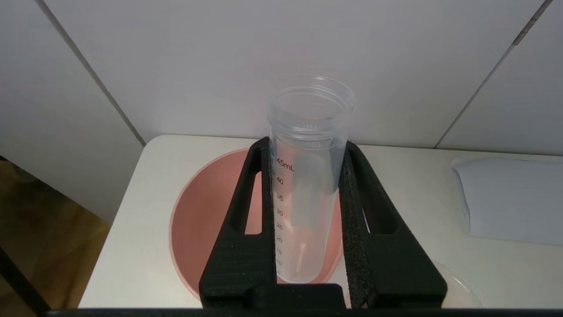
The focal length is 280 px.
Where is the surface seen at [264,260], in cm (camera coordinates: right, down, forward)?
(-0.4, 2.7, 7.3)

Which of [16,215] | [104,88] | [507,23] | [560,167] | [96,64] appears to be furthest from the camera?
[16,215]

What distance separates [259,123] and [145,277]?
0.21 meters

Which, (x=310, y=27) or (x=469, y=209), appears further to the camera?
(x=469, y=209)

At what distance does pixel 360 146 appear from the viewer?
1.226 ft

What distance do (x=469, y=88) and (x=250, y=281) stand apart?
312 millimetres

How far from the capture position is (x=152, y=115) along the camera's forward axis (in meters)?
0.35

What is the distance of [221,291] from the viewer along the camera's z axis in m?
0.07

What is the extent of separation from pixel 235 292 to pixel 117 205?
0.83 meters

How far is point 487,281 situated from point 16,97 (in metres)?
0.59

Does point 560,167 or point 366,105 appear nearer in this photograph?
point 366,105

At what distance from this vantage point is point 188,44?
0.853 ft

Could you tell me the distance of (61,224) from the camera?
3.653 feet

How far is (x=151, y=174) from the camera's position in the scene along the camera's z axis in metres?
0.36

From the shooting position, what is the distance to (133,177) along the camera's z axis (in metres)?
0.36

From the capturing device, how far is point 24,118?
16.07 inches

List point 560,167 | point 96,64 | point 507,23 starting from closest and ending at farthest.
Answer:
point 507,23 < point 96,64 < point 560,167

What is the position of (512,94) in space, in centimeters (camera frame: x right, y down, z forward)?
(23.9, -6.3, 28.7)

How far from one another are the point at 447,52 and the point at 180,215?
0.28m

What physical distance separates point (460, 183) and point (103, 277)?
41.8 cm

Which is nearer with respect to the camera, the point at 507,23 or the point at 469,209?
the point at 507,23

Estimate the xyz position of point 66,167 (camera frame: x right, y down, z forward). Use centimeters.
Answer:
(-42.9, 2.2, 56.8)

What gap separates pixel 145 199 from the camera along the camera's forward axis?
1.119 feet
